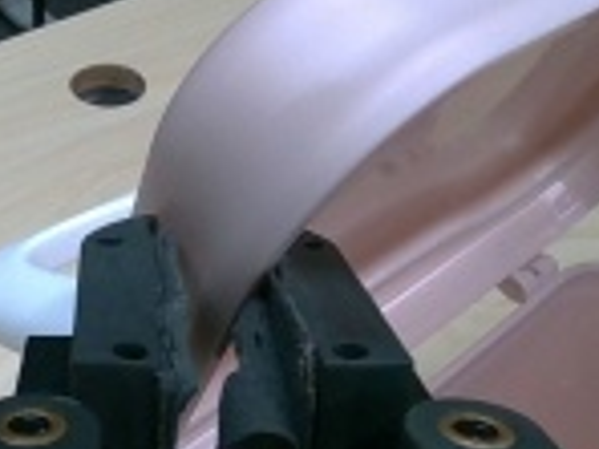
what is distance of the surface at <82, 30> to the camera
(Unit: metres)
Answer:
0.612 metres
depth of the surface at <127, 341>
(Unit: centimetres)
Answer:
7.8 centimetres
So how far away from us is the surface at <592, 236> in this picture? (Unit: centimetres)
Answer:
53.1 centimetres
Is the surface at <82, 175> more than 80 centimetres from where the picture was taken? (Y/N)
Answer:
N
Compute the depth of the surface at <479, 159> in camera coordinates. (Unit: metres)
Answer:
0.267 metres
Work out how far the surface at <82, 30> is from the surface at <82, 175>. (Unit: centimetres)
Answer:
16.1 centimetres
